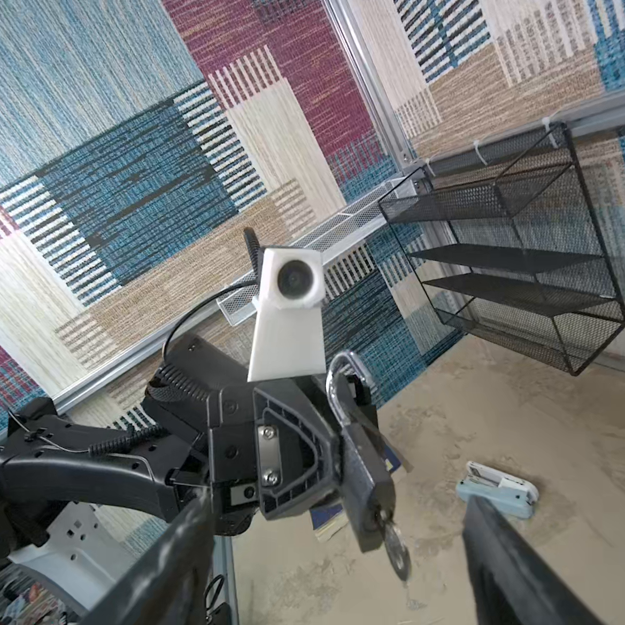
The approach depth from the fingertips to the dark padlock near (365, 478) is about 1.0 inches.
